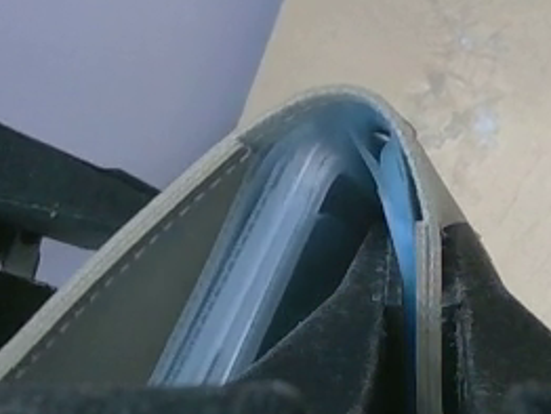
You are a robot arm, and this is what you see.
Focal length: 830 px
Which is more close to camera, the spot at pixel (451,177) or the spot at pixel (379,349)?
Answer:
spot at pixel (379,349)
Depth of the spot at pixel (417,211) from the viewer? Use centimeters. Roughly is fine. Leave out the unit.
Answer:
11
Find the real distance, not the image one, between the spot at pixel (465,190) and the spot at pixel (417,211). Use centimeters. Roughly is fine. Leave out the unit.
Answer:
42
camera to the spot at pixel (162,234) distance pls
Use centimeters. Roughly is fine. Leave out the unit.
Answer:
14
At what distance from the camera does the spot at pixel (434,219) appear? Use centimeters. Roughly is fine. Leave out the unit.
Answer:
11
